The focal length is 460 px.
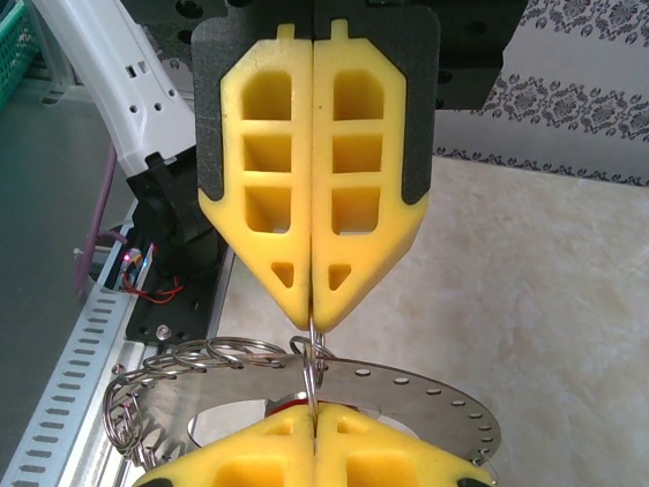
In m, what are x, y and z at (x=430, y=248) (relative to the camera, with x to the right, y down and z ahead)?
(0.125, 0.007, 0.540)

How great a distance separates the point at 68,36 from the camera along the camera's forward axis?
323 mm

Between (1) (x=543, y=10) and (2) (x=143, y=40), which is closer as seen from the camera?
(2) (x=143, y=40)

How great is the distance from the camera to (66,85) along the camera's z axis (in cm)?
64.7

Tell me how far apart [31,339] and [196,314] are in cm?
14.6

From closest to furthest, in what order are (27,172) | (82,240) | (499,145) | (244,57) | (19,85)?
(244,57)
(82,240)
(27,172)
(19,85)
(499,145)

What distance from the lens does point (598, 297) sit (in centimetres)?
52.8

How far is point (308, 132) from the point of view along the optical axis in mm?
97

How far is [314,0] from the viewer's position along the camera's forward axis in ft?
0.315

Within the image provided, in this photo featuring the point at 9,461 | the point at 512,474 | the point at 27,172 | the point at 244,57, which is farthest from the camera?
the point at 27,172

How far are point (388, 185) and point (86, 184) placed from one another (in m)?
0.524

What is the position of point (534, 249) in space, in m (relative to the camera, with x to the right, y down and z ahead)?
(0.258, 0.008, 0.564)

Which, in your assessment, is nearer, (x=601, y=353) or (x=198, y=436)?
(x=198, y=436)

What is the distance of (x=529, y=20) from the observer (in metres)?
0.584

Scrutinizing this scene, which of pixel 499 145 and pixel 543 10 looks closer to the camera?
pixel 543 10

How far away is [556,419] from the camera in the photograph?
419 millimetres

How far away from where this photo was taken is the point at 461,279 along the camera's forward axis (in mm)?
515

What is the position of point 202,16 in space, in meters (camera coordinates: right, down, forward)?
(-0.031, -0.058, 0.116)

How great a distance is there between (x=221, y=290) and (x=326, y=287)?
14.72 inches

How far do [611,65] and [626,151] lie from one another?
16.6cm

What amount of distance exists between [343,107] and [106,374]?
14.70 inches

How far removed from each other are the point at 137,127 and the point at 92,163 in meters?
0.259

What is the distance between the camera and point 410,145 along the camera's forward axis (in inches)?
3.78
